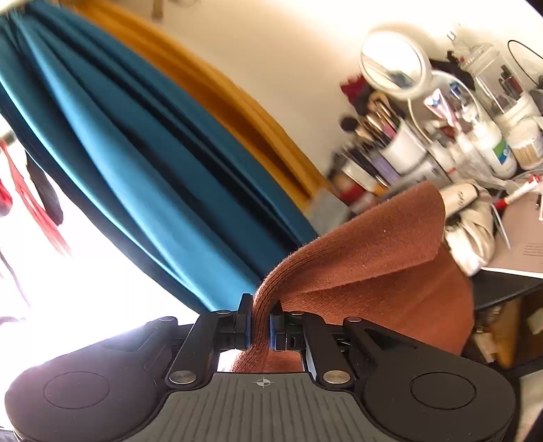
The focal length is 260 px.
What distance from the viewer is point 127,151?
535mm

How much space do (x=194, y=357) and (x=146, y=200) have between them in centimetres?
56.1

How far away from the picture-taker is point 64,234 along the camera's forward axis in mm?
1002

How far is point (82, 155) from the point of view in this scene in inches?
20.89

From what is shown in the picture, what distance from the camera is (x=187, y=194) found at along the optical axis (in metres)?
0.600

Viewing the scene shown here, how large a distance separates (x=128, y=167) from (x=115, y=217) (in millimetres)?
127

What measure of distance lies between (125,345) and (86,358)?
0.014 meters

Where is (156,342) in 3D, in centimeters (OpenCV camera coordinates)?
(-3.5, 3.6, 6.7)

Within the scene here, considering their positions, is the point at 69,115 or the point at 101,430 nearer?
the point at 101,430

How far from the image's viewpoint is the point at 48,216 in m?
0.982

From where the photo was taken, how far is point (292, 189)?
26.91 inches

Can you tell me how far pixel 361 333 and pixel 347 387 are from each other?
26 mm

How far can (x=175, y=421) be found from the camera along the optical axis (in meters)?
0.039

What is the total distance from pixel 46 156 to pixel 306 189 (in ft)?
2.422

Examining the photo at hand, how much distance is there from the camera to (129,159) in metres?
0.534

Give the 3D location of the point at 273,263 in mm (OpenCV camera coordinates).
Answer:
(5, 103, 636)

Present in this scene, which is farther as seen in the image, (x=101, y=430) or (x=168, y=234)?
(x=168, y=234)

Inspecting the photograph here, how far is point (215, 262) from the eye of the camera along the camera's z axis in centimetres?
59.2

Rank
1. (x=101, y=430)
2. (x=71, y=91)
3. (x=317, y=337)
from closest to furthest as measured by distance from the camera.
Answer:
(x=101, y=430) → (x=317, y=337) → (x=71, y=91)

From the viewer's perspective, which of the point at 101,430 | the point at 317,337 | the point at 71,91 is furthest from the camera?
the point at 71,91

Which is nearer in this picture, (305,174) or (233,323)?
(233,323)

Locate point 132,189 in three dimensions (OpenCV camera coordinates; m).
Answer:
(-0.319, -0.078, 0.539)

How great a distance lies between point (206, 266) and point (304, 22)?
765 mm
